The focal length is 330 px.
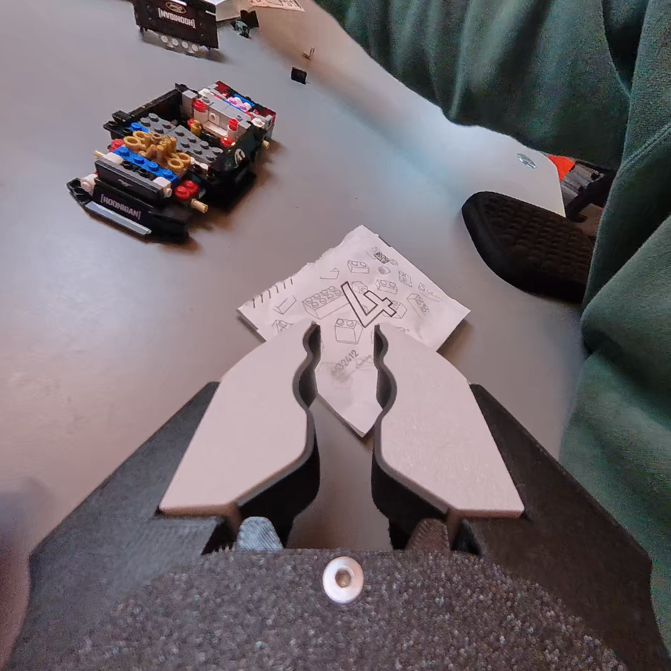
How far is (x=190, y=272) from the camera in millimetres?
193

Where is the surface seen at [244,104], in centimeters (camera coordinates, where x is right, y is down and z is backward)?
(-6.9, -17.8, -26.9)

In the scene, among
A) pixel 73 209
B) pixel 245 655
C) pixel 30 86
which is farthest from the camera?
pixel 30 86

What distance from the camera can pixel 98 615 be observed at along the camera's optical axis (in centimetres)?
4.8

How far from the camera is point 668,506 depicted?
15.4 centimetres

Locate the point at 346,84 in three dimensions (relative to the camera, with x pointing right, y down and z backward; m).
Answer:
(0.014, -0.300, -0.414)

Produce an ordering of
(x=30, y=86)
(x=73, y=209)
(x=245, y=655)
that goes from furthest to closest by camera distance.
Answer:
1. (x=30, y=86)
2. (x=73, y=209)
3. (x=245, y=655)

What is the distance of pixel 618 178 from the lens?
233 millimetres

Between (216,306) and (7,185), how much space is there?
120mm

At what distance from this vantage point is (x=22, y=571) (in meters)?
0.108

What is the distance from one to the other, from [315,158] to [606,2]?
8.76 inches

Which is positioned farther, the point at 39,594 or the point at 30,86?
the point at 30,86

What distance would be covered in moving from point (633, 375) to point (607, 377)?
1.8cm

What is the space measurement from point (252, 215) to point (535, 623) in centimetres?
24.3

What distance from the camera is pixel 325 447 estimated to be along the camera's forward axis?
0.164 meters

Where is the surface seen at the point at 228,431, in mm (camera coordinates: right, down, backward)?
(-25, 23, -78)

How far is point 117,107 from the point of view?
9.66 inches

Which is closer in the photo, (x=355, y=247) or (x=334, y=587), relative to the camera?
(x=334, y=587)

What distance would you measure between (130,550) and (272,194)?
9.57 inches

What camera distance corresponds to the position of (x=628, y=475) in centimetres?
17.7

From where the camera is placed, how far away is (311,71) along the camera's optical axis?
39.9cm

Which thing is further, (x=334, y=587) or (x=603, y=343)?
(x=603, y=343)

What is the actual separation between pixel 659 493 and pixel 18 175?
1.220ft
